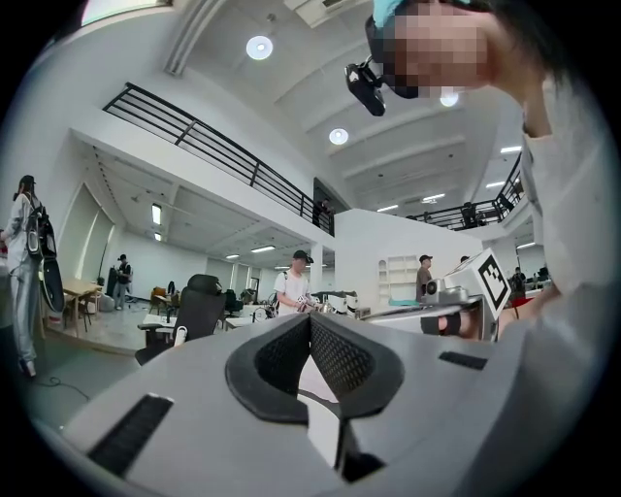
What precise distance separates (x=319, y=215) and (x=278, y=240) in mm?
1569

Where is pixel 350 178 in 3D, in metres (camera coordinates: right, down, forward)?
(1.808, -2.874, 5.817)

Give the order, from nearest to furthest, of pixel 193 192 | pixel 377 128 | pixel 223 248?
pixel 193 192, pixel 377 128, pixel 223 248

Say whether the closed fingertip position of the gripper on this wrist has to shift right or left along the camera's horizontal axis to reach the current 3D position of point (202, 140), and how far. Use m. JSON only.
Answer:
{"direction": "left", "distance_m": 1.889}

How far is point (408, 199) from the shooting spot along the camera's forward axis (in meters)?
6.192

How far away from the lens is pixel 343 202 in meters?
6.107

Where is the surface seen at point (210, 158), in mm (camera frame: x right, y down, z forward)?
(-1734, -1520, 2059)

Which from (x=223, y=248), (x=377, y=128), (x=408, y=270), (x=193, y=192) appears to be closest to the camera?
(x=193, y=192)

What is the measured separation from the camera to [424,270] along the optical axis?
2.326 m

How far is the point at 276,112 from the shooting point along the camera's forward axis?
10.795 feet

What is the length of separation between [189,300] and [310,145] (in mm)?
5329

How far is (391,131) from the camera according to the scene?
3.722 meters

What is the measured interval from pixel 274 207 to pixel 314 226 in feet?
4.519

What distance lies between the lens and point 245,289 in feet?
20.778

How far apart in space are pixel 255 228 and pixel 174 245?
160.17 inches

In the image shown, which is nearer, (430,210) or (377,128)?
(377,128)

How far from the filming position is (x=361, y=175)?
5.592m

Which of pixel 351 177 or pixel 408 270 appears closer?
pixel 408 270

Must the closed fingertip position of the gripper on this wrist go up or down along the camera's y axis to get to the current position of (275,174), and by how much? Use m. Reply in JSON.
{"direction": "up", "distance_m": 1.717}

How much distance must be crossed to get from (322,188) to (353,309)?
4.382m

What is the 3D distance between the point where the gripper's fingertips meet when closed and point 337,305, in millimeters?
2905

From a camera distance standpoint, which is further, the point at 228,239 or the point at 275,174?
the point at 228,239

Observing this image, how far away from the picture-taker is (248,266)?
21.992 ft

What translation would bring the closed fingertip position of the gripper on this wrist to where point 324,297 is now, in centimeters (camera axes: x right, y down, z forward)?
(31.5, 101.8, 274.0)

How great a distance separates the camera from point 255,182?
8.976 ft

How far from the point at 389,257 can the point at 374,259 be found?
0.406m

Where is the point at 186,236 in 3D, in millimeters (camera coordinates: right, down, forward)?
(-4236, -295, 4207)
